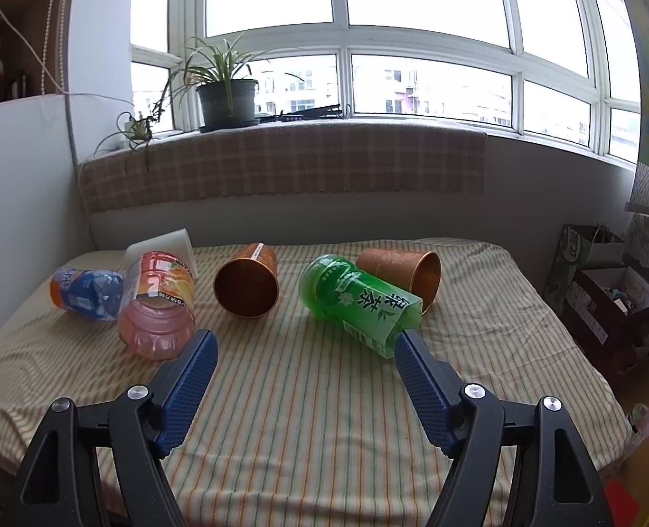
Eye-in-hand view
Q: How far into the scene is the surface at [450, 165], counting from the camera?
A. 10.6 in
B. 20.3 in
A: B
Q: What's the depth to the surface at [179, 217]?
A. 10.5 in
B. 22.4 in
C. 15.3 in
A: B
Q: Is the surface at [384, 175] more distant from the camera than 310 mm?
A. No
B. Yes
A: B
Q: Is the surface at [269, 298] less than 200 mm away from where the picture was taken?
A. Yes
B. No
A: B
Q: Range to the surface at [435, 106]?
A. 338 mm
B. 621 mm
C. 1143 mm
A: C
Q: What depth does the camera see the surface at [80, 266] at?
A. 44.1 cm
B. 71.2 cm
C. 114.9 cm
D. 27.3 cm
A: A
